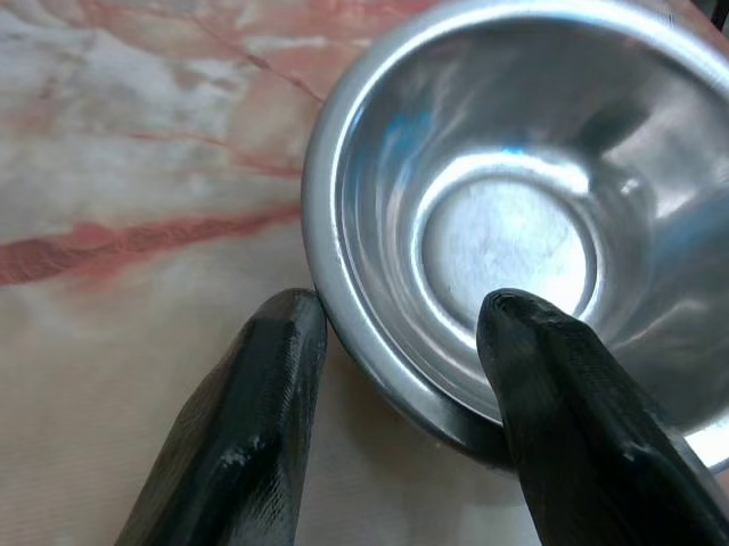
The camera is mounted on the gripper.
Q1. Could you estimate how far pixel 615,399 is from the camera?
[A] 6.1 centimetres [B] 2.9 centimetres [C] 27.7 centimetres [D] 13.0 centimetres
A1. A

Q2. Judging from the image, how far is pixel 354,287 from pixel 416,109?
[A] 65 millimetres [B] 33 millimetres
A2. A

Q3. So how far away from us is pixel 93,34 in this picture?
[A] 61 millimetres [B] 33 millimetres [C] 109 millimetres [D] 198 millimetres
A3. D

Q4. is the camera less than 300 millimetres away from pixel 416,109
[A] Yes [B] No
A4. A

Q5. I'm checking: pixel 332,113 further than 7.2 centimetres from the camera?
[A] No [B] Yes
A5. B

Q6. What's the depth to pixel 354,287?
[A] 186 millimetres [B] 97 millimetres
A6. B

